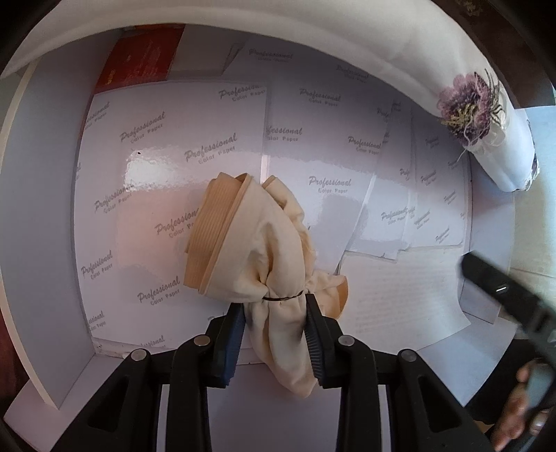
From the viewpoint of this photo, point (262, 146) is 14 centimeters away.
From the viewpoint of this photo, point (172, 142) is 12 centimeters away.
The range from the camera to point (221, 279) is 8 centimeters.
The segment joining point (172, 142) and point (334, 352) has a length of 15 centimeters.
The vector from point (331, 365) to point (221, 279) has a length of 5 centimeters.
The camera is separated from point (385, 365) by 6 centimeters.
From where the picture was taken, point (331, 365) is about 6 centimeters away.
